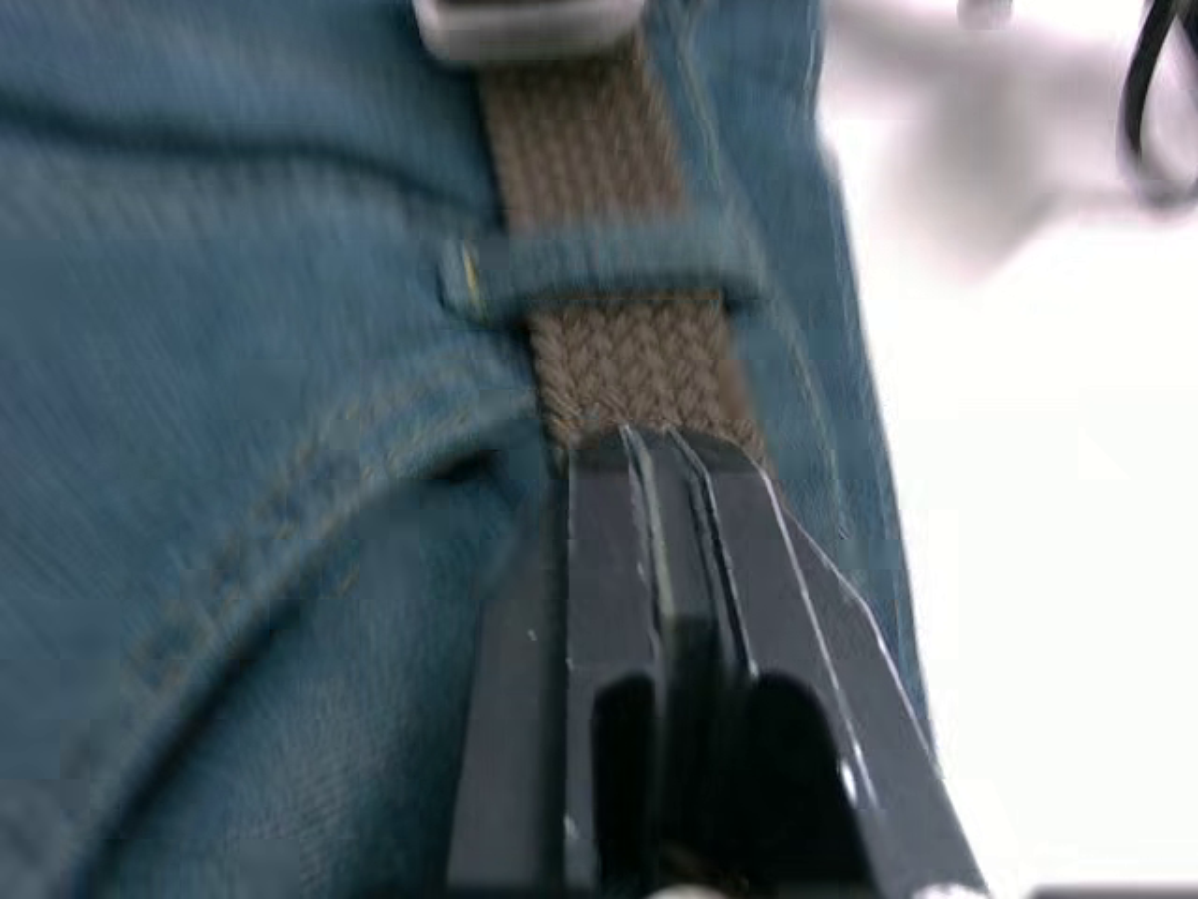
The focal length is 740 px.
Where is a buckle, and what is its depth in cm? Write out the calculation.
Location: (468, 32)
Opposite edges: (422, 32), (628, 32)
Span in the image = 628 - 422 = 206 px
Actual span: about 3.1 cm
Distance from the camera = focal length * actual span / span in the image = 740 * 3.1 / 206 = 11.1 cm
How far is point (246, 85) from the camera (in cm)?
9.6
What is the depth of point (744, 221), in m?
0.114
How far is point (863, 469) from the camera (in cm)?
11.1
